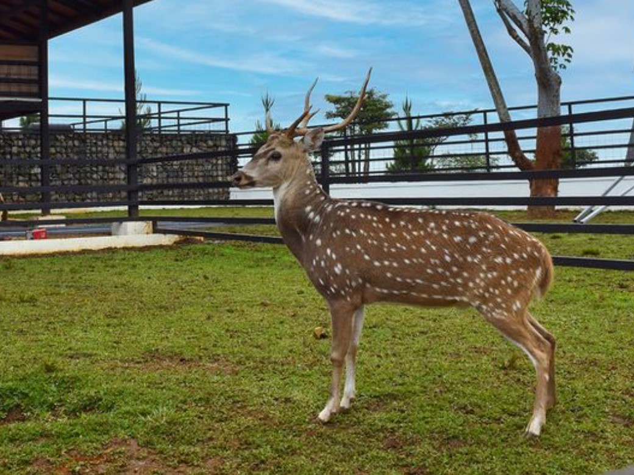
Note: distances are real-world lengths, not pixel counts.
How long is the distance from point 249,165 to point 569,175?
18.1 feet

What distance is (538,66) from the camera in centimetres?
2003

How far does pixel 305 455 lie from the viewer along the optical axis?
13.2ft

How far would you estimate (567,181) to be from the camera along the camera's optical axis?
24.5 metres

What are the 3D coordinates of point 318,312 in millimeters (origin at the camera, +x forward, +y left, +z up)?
(8009, -15, -733)

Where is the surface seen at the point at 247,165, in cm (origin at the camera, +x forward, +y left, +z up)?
(537, 45, 47)

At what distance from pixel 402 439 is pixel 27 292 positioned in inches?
266

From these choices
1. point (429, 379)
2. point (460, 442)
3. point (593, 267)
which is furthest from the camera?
point (593, 267)

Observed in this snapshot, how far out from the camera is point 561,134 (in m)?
23.1

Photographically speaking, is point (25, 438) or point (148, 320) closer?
point (25, 438)

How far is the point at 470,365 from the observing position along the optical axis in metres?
5.75

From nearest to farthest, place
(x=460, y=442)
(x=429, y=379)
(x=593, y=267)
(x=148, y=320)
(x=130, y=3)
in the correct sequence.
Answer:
(x=460, y=442)
(x=429, y=379)
(x=148, y=320)
(x=593, y=267)
(x=130, y=3)

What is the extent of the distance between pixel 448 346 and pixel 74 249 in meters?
10.7

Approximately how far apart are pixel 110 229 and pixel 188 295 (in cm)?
1291

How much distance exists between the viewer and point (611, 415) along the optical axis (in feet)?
15.0

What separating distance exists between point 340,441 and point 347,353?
2.53ft

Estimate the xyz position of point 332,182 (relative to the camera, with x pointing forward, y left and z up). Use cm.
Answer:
(1358, -26, 90)

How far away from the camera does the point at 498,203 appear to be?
10.7 metres

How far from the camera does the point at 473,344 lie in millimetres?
6435

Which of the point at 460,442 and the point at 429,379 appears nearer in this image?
the point at 460,442

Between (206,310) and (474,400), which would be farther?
(206,310)

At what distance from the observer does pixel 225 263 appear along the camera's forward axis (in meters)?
12.7

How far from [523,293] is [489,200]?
6384 millimetres
